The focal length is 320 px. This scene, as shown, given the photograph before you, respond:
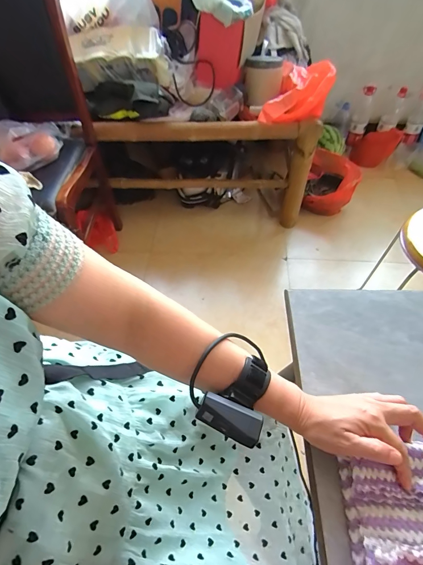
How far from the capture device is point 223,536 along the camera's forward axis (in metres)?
0.457

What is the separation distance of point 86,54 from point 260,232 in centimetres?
88.1

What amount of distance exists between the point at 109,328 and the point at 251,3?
3.739ft

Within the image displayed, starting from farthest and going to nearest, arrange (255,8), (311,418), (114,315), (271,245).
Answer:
(271,245), (255,8), (311,418), (114,315)

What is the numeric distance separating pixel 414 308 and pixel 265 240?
36.38 inches

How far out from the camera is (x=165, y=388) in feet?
1.621

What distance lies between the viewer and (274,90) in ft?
3.938

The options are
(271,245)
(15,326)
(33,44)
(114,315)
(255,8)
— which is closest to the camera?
(15,326)

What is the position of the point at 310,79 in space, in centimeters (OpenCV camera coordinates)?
(33.5, -68.0, 113.9)

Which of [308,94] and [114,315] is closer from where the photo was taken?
[114,315]

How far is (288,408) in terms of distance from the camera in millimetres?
349

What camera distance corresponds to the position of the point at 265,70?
1.147m

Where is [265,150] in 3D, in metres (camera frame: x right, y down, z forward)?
(0.265, -0.646, 1.635)

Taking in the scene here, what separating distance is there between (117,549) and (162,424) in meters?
0.154

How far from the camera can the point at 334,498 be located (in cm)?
34.2

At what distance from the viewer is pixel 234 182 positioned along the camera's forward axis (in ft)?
4.289

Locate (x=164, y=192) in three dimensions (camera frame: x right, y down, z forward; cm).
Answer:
(-22.1, -41.0, 150.2)

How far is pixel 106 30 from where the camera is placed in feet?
3.573

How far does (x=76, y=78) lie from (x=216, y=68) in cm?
49.9

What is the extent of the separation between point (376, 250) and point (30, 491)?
57.50 inches

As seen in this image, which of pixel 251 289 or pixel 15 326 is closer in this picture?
pixel 15 326

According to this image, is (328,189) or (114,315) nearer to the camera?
(114,315)

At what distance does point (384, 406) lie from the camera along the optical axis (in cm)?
34.6
